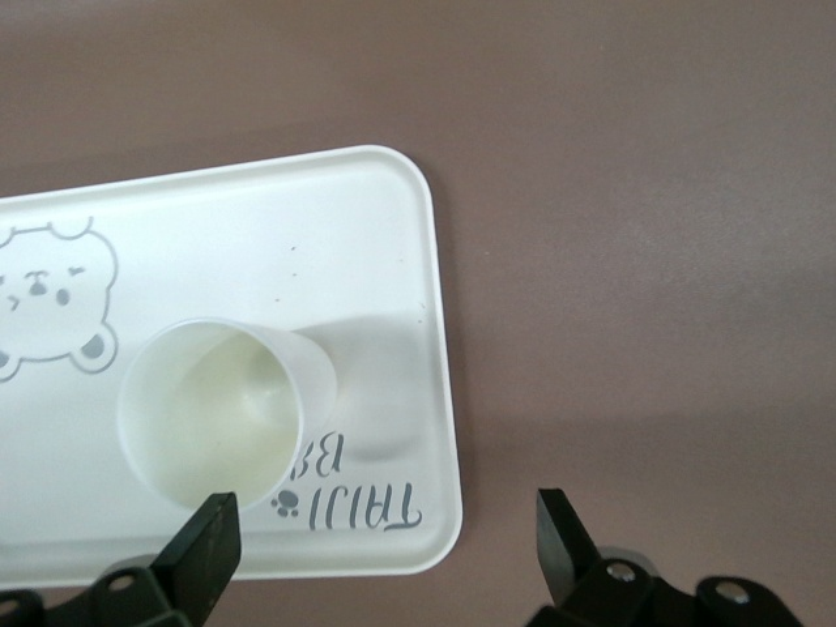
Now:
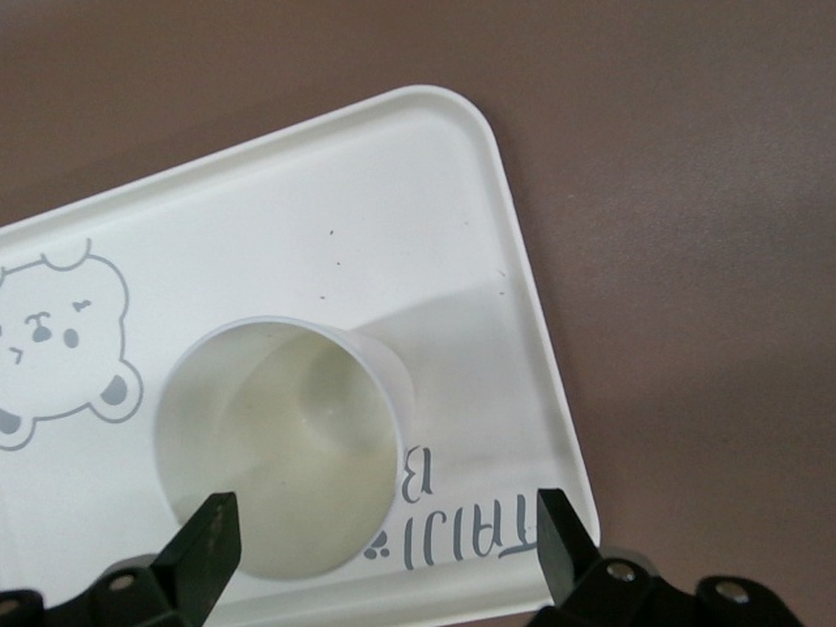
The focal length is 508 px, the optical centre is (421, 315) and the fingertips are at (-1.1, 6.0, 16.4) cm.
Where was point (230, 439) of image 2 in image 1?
[182, 404]
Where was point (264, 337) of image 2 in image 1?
[220, 328]
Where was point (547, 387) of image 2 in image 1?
[440, 403]
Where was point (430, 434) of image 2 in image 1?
[345, 424]
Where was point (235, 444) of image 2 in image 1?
[185, 408]
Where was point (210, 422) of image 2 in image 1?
[168, 389]
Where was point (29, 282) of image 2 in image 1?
[34, 244]
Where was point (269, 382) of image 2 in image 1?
[222, 362]
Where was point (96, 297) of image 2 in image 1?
[89, 266]
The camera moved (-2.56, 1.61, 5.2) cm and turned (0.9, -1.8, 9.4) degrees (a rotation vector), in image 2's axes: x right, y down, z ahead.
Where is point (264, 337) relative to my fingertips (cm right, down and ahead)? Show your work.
In image 1: (220, 328)
Lens distortion: small
With the camera's turn undone = (220, 328) rotated by (-0.9, 1.8, -9.4) degrees = (243, 367)
Disparity in y = 367 − 337 = 30 px
Pixels from centre = 367 − 315 = 52 px
Depth = (focal length × move down − pixels from centre × move ahead) / disparity = (508 × 1.61 − 52 × 5.2) / 30 = (817.88 − 270.4) / 30 = 547.48 / 30 = 18.2 cm
Right of the camera = (x − centre x) × depth / focal length = (264 − 421) × 18.2 / 508 = -5.6 cm
Down from the camera = (y − centre y) × depth / focal length = (337 − 315) × 18.2 / 508 = 0.8 cm
Offset = (right, down, depth) − fingertips = (-5.6, 0.8, 18.2) − (-1.1, 6.0, 16.4) = (-4.5, -5.2, 1.8) cm
Between the fingers? no
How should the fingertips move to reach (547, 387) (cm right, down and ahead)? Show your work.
In image 1: (440, 403)
Lens distortion: small
With the camera's turn undone = (440, 403) rotated by (-0.9, 1.8, -9.4) degrees = (471, 406)
Disparity in x = 471 − 547 = -76 px
Pixels from centre = 471 − 421 = 50 px
Depth = (focal length × move right − pixels from centre × move ahead) / disparity = (508 × (-2.56) − 50 × 5.2) / (-76) = (-1300.48 − 260) / (-76) = -1560.48 / (-76) = 20.5 cm
Right of the camera = (x − centre x) × depth / focal length = (547 − 421) × 20.5 / 508 = 5.1 cm
Down from the camera = (y − centre y) × depth / focal length = (387 − 315) × 20.5 / 508 = 2.9 cm
Offset = (right, down, depth) − fingertips = (5.1, 2.9, 20.5) − (-1.1, 6.0, 16.4) = (6.2, -3.1, 4.1) cm
Between the fingers? no
